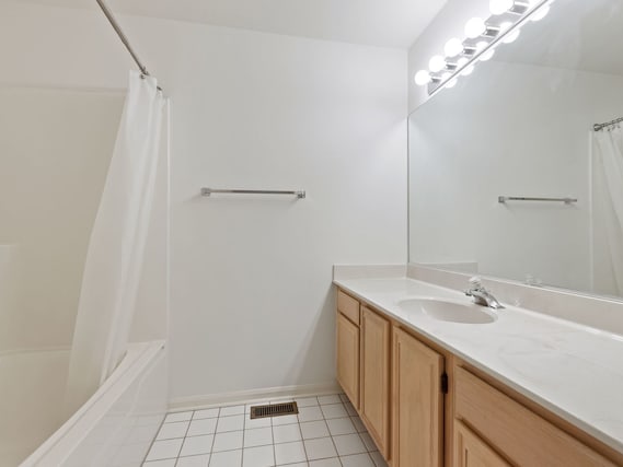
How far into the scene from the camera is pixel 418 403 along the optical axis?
3.24 ft

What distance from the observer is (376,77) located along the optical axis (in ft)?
6.64

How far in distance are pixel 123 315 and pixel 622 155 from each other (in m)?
1.96

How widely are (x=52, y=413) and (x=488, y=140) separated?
253 cm

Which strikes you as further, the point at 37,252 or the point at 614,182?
the point at 37,252

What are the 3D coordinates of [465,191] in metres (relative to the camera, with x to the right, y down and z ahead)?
(0.83, -0.22, 1.60)

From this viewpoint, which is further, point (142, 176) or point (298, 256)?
point (298, 256)

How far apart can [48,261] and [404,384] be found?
1918 mm

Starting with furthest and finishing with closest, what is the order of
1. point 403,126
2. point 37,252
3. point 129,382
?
point 403,126, point 37,252, point 129,382

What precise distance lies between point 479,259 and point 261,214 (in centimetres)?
125

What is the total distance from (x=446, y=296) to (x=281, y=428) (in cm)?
111

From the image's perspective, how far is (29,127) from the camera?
1.64 meters

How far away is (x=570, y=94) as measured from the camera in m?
1.04

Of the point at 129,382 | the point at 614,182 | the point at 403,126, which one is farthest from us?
the point at 403,126

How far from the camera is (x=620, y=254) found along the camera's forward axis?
0.91m

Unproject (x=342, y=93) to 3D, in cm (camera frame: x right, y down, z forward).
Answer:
(20, -93, 197)

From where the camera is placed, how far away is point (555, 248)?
1.10 m

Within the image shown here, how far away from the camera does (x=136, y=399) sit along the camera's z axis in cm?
131

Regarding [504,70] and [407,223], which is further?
[407,223]

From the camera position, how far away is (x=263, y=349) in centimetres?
188

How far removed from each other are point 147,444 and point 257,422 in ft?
1.76

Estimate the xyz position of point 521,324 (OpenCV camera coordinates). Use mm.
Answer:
(716, 310, 1009)

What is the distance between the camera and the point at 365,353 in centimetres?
146
